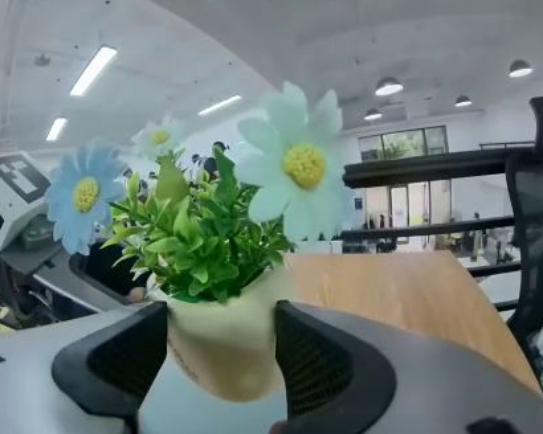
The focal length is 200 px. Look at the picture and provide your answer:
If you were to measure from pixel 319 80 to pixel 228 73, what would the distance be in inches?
91.91

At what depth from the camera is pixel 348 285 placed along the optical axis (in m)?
0.476

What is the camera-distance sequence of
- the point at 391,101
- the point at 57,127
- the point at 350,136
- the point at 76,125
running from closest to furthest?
the point at 57,127
the point at 76,125
the point at 391,101
the point at 350,136

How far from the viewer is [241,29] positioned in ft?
3.949

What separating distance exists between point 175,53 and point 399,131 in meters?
6.819

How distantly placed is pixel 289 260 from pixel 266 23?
3.745 m

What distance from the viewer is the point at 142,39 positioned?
81.78 inches

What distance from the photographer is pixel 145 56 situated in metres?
2.518

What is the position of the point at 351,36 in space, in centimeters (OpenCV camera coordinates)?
(173.6, -339.9, 304.3)

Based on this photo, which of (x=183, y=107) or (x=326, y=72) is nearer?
(x=326, y=72)

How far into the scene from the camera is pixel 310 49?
337.2cm

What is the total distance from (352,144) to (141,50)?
21.465 feet

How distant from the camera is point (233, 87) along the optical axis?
476.1cm

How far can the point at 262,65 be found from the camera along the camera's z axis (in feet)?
6.029

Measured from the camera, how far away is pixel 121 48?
2056 millimetres

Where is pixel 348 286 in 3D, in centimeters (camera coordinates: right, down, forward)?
(18.7, 16.4, 47.0)

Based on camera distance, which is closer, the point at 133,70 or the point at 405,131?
the point at 133,70
